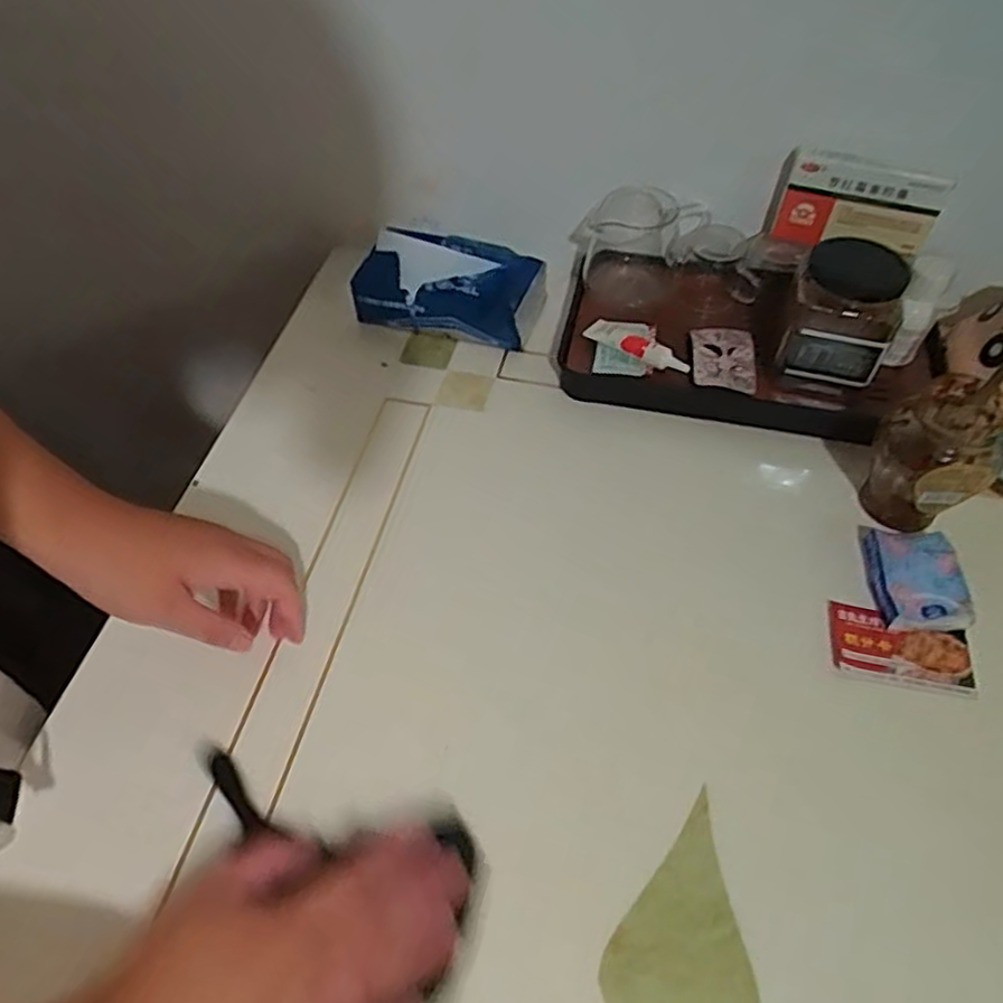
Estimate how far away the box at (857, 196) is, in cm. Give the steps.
Edges: (773, 190), (932, 231)
Physical span ≈ 13.2 cm
Span in the image = √((932 − 773)² + (231 − 190)²) = 164 px
Focal length ≈ 740 px
Distance = focal length × physical span / span in the image = 740 × 13.2 / 164 = 59.6 cm
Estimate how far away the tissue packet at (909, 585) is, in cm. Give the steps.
Edges: (865, 580), (966, 580)
Physical span ≈ 7.1 cm
Span in the image = 966 − 865 = 101 px
Distance = focal length × physical span / span in the image = 740 × 7.1 / 101 = 52.0 cm
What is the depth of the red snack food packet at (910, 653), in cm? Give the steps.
Edges: (828, 634), (972, 665)
Physical span ≈ 9.9 cm
Span in the image = √((972 − 828)² + (665 − 634)²) = 147 px
Distance = focal length × physical span / span in the image = 740 × 9.9 / 147 = 49.8 cm
